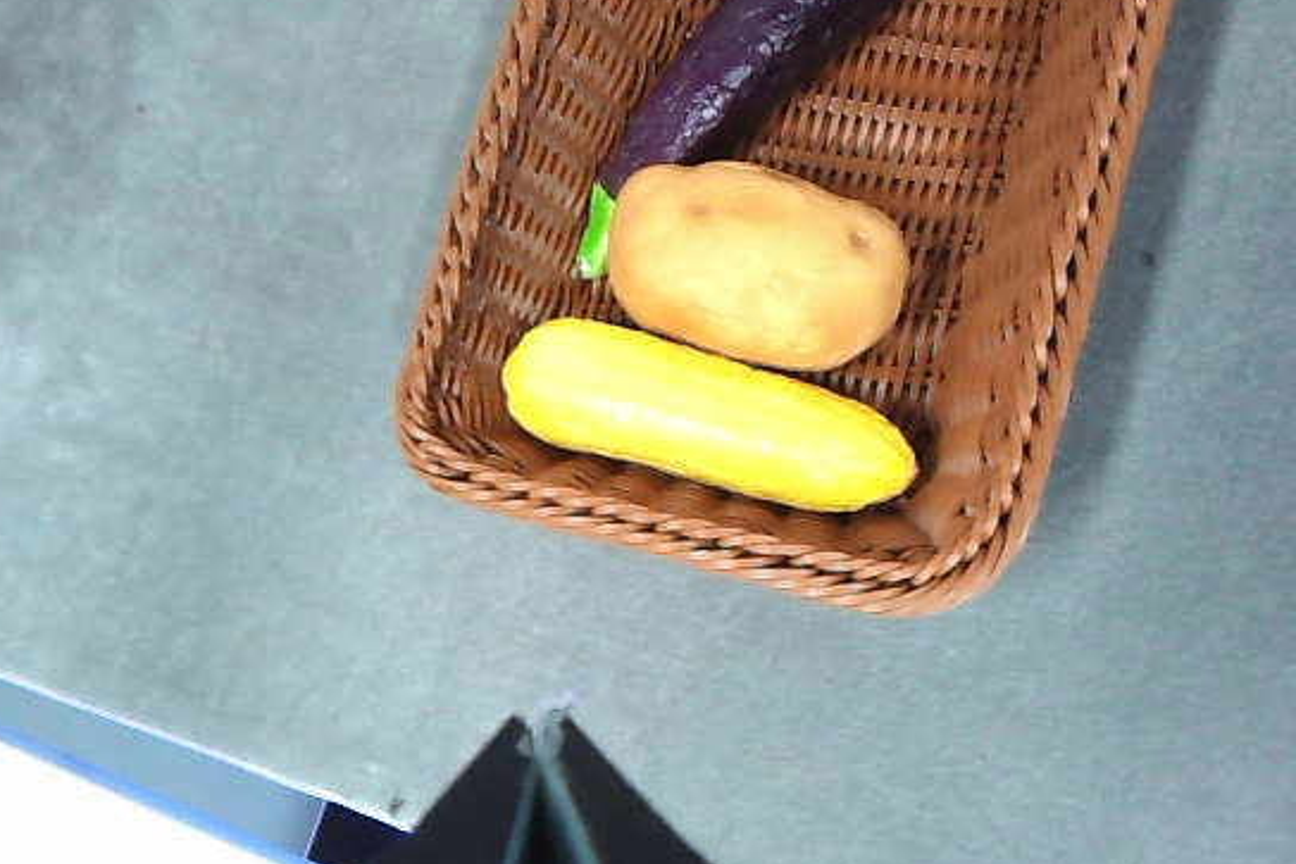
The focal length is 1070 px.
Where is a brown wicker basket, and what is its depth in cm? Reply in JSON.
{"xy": [1008, 346], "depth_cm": 30.3}
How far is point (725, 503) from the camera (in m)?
0.330
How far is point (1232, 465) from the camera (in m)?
0.329
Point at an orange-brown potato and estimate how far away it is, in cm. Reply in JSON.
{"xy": [756, 265], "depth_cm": 30.9}
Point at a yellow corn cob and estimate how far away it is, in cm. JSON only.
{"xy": [706, 417], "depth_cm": 32.4}
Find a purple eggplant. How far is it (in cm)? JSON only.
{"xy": [761, 63], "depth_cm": 34.4}
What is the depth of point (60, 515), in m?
0.450
